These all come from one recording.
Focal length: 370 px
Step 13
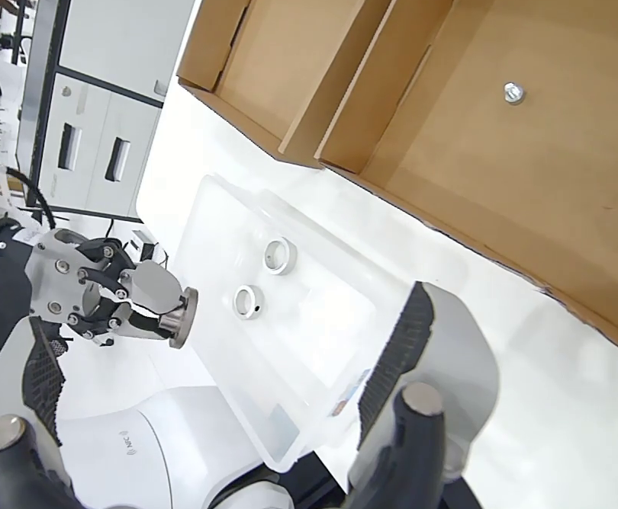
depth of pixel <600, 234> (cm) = 28.3
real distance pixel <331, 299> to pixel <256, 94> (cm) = 32.7
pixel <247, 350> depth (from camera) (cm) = 50.5
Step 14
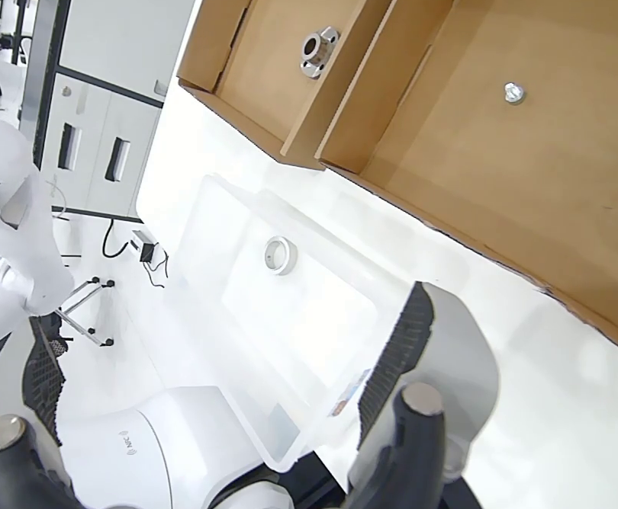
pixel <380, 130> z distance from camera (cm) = 40.0
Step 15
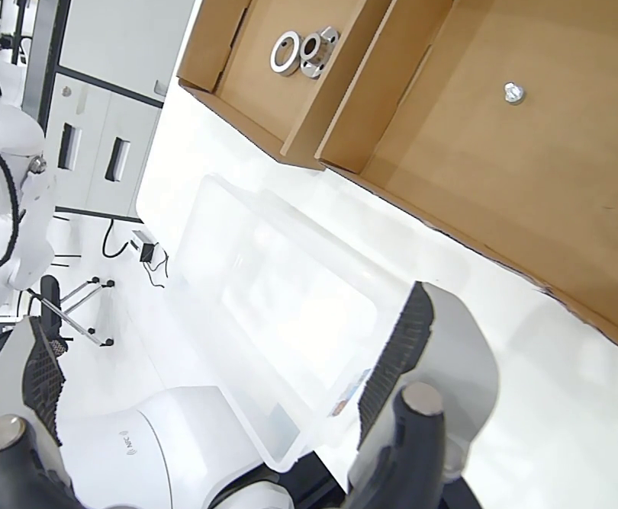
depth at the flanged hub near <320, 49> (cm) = 45.3
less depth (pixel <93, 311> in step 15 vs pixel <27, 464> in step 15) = pixel <27, 464> in step 15
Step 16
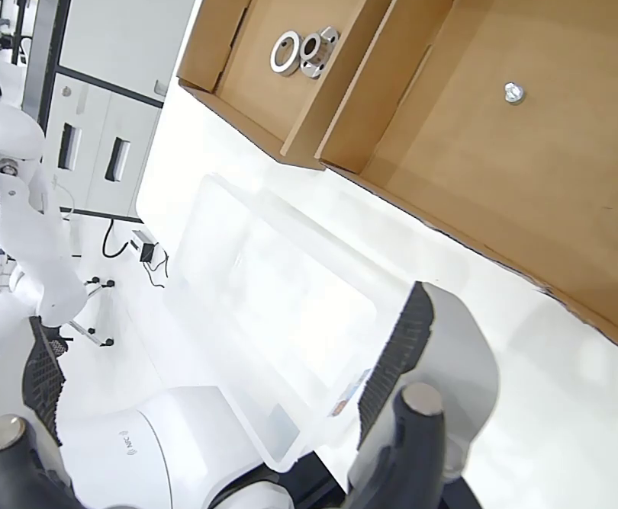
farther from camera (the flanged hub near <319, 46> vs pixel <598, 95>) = flanged hub near <319, 46>
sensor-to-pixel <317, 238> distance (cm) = 44.9
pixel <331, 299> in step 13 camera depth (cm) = 42.5
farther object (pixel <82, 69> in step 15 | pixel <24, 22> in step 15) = pixel <24, 22> in step 15
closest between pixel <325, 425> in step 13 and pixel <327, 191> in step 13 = pixel <325, 425> in step 13
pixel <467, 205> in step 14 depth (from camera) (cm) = 34.5
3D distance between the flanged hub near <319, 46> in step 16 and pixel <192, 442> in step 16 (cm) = 51.1
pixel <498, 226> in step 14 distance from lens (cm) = 32.7
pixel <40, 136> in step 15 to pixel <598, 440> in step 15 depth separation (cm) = 8.1
